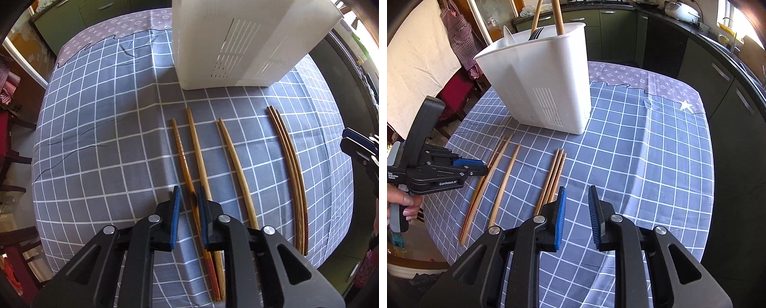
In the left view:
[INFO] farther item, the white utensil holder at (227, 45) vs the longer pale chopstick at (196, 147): The longer pale chopstick.
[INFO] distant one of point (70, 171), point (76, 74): Point (76, 74).
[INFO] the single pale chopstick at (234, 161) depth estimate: 5.5 inches.
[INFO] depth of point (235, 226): 2.8 inches.
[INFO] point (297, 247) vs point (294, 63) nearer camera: Point (294, 63).
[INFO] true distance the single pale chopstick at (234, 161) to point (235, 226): 3.1 inches.
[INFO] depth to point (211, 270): 4.7 inches.
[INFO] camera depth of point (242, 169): 5.4 inches.
